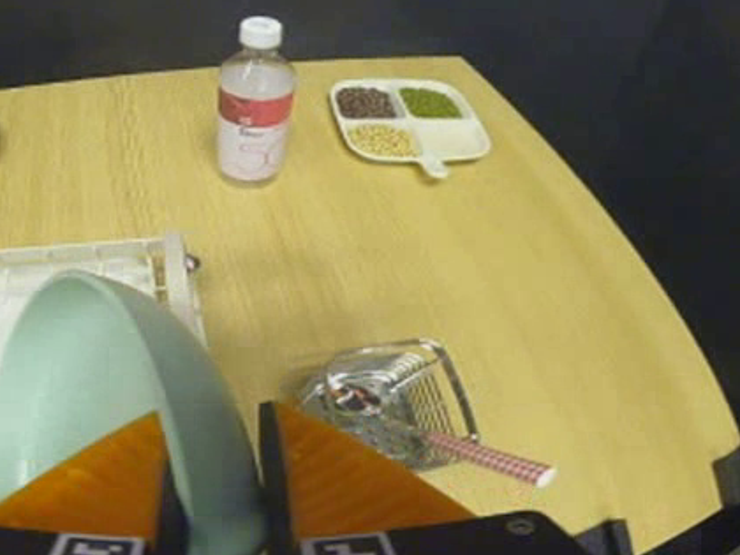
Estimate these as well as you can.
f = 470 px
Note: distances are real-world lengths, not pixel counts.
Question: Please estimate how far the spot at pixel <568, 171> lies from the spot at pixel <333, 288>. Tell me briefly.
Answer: Somewhere around 418 mm.

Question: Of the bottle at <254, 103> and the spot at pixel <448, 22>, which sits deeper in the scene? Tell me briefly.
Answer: The farther one is the spot at pixel <448, 22>.

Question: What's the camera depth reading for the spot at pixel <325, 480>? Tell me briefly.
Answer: The depth is 108 mm.

